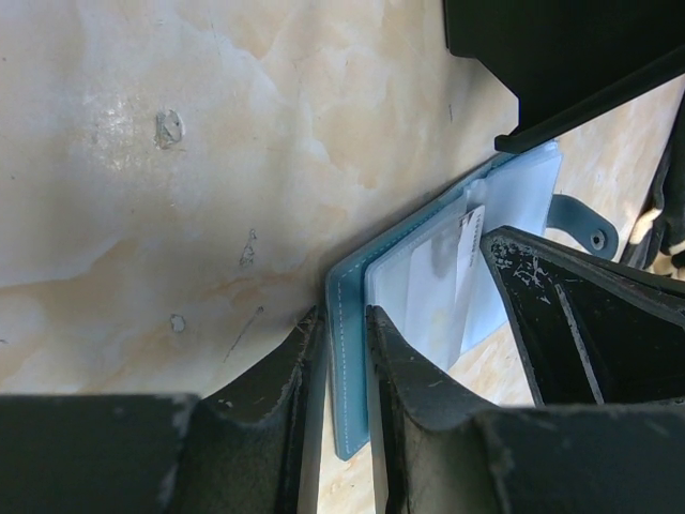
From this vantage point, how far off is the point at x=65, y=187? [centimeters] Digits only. 8.6
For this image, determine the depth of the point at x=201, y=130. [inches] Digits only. 4.0
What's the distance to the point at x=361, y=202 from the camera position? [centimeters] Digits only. 14.8
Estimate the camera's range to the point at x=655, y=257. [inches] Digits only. 21.3
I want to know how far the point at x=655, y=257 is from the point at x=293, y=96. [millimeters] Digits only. 575
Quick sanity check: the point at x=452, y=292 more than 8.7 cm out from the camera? yes
